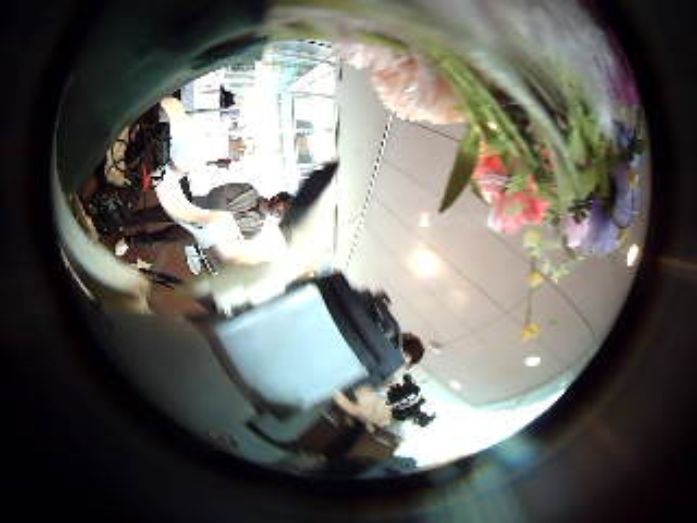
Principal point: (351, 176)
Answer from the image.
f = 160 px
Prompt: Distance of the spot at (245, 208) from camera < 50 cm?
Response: nope

